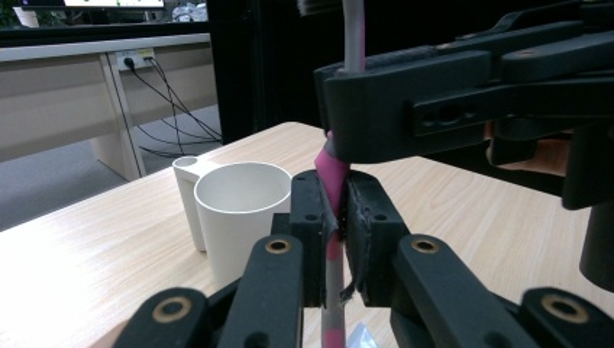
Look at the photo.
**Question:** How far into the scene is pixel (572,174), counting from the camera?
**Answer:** 0.108 metres

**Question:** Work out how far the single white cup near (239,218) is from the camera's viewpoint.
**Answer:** 0.213 metres

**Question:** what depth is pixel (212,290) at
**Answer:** 0.273 metres

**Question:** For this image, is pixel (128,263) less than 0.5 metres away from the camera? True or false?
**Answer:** true

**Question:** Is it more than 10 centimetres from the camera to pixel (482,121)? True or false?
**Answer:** false

